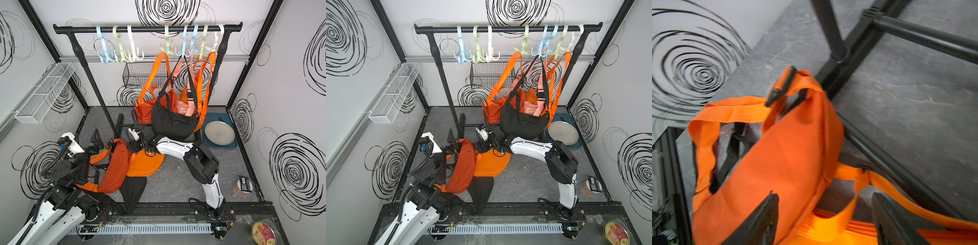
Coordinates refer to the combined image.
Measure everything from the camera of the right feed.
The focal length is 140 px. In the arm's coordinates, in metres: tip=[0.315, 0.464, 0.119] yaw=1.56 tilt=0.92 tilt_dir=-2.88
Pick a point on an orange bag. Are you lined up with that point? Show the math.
Orange bag: at (782, 161)
Where the gripper would land if lowered straight down: (851, 193)
Gap right in the image ≈ -0.060 m
Gap up in the image ≈ 0.030 m
Image right, in the arm's axes = (cos(yaw), sin(yaw)) = (cos(1.56), sin(1.56)) = (0.011, 1.000)
Image up, in the arm's axes = (-sin(yaw), cos(yaw)) = (-1.000, 0.011)
Move = gap right × image right + gap up × image up = -0.060 × (0.011, 1.000) + 0.030 × (-1.000, 0.011) = (-0.031, -0.060) m
Target = tip + move = (0.315, 0.464) + (-0.031, -0.060) = (0.284, 0.404) m
Distance to move = √((-0.031)² + (-0.060)²) = 0.068 m
Lined up (within 0.02 m)? 0.068 ≥ 0.02, so no
